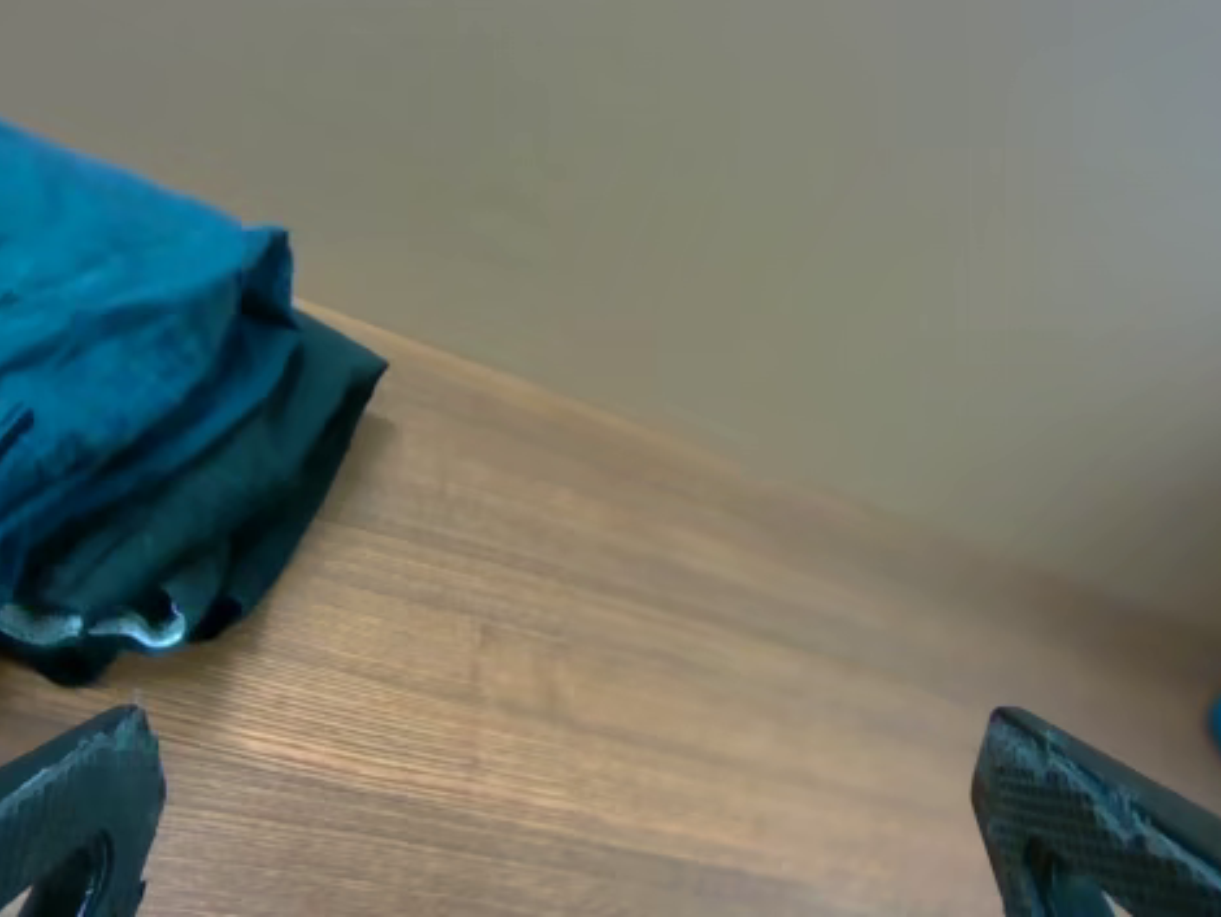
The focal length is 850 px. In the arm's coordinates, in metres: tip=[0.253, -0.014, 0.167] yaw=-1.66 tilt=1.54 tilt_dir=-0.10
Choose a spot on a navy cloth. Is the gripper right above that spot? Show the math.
Navy cloth: pixel (22, 320)
Where the gripper would land: below the picture
Gap right in the picture ≈ -0.151 m
Gap up in the picture ≈ 0.181 m
Picture right, in the arm's axes = (cos(yaw), sin(yaw)) = (cos(-1.66), sin(-1.66)) = (-0.089, -0.996)
Picture up, in the arm's axes = (-sin(yaw), cos(yaw)) = (0.996, -0.089)
Move = gap right × picture right + gap up × picture up = -0.151 × (-0.089, -0.996) + 0.181 × (0.996, -0.089) = (0.194, 0.134) m
Target = tip + move = (0.253, -0.014) + (0.194, 0.134) = (0.447, 0.120) m
Length of the move = √(0.194² + 0.134²) = 0.236 m
Lined up (within 0.02 m)? 0.236 ≥ 0.02, so no
